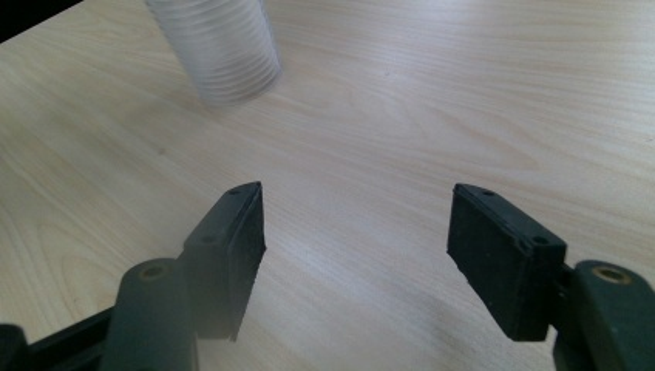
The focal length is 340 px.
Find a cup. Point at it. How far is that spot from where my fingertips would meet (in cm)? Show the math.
Where the fingertips would meet: at (353, 204), depth ≈ 11.2 cm
Cup: at (217, 30), depth ≈ 20.6 cm
Forward = object depth − fingertip depth = 20.6 − 11.2 = 9.4 cm
Right of the fingertips ≈ -7.6 cm
Down from the fingertips ≈ -10.2 cm
Total distance = √(forward² + right² + down²) = √(9.4² + (-7.6)² + (-10.2)²) = 15.8 cm
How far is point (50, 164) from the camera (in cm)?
24.3
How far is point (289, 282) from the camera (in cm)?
15.0
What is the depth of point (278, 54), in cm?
27.5
